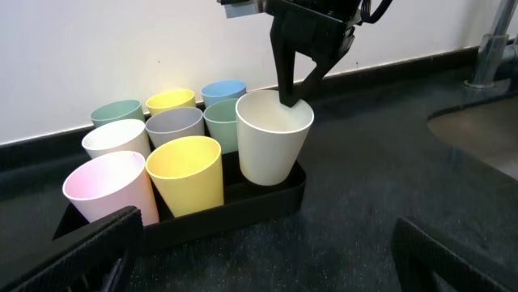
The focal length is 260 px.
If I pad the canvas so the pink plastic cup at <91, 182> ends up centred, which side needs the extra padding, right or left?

left

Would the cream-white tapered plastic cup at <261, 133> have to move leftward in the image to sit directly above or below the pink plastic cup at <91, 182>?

yes

